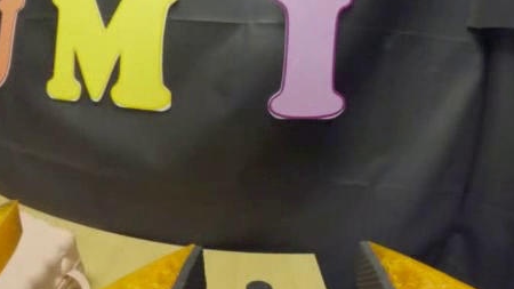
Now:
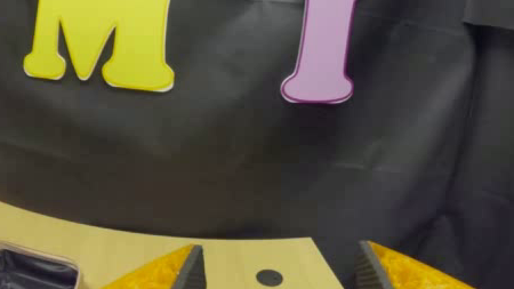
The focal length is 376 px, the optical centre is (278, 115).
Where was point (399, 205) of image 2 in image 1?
[406, 222]
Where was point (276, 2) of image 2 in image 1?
[261, 24]
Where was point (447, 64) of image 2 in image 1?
[452, 74]
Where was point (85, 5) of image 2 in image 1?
[94, 36]
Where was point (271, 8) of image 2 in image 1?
[256, 30]
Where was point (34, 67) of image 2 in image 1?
[56, 91]
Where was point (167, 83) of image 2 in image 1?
[165, 103]
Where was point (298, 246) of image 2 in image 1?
[302, 261]
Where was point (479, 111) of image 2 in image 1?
[490, 121]
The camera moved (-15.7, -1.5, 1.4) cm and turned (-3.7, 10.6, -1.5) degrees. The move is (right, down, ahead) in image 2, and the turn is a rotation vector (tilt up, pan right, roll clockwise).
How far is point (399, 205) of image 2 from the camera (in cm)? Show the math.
Same point in image 1: (406, 222)
Lens distortion: too large to triangulate
Depth by eye ~ 87.4 cm
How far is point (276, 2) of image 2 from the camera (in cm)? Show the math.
Same point in image 1: (261, 24)
Lens distortion: too large to triangulate
Depth by eye ~ 68.8 cm
